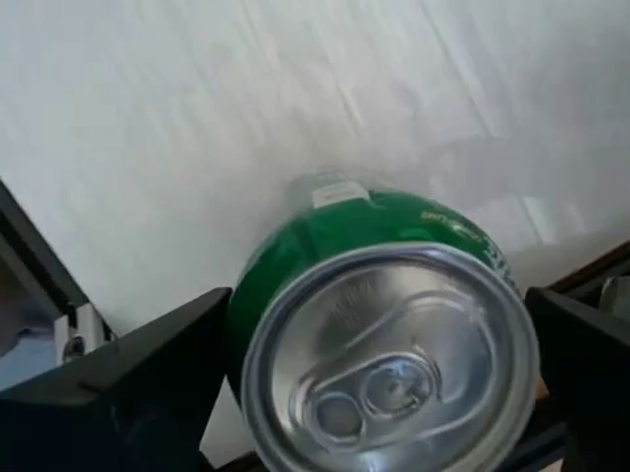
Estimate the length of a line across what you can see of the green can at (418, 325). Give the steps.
True span ≈ 6.0 cm
Opposite edges: (229, 325), (532, 325)
Span in the image = 532 - 229 = 303 px
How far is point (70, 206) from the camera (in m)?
0.18
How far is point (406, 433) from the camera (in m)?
0.08
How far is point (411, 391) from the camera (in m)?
0.08
